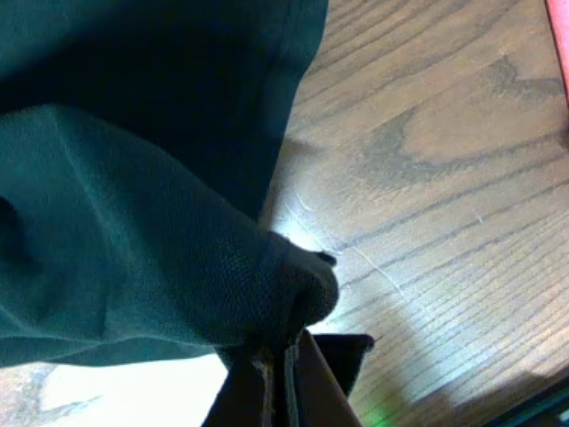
I'd like to know the distance between pixel [380, 91] and pixel [194, 367]. Use millimeters.
Answer: 179 mm.
Find which of pixel [380, 91] and pixel [531, 274] lies farther from the camera.
Answer: Pixel [531, 274].
What's the depth of pixel [79, 414] in this frame in millimeters?
Answer: 272 mm.
What's the camera depth reading for pixel [194, 367] in millimeters?
Answer: 275 mm.
